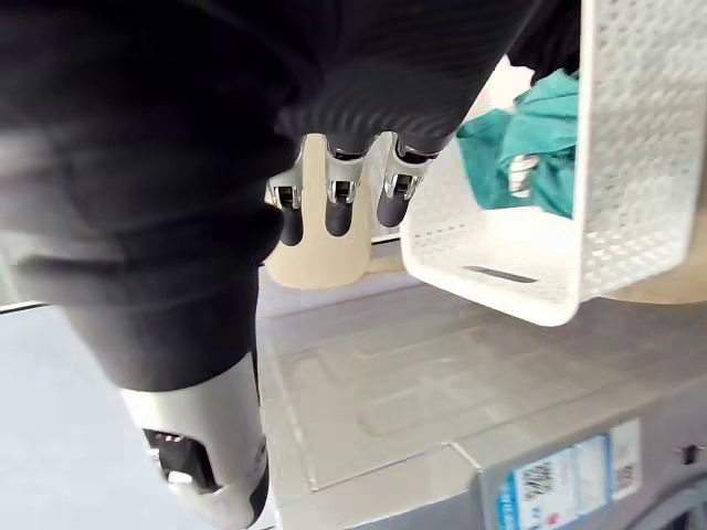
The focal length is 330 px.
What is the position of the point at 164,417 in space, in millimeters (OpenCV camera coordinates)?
(-34, 27, 64)

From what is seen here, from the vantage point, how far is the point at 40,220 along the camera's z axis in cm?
4.3

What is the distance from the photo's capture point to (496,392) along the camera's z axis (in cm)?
35.3

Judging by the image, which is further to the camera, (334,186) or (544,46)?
(544,46)

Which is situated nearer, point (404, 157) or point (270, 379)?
point (404, 157)

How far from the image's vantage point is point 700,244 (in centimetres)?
25.7

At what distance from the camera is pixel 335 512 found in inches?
9.87

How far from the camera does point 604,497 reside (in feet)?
0.89

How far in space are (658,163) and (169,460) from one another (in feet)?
1.11

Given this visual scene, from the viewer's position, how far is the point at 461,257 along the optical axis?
47.7 centimetres

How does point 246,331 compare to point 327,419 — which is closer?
point 246,331

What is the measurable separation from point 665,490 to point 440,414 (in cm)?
21.2

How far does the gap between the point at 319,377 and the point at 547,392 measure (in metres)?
0.27

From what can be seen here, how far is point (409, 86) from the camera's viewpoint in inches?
2.67

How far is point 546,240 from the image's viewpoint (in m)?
0.38

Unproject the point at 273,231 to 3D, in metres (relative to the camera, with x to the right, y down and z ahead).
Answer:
(-0.013, -0.009, 0.062)
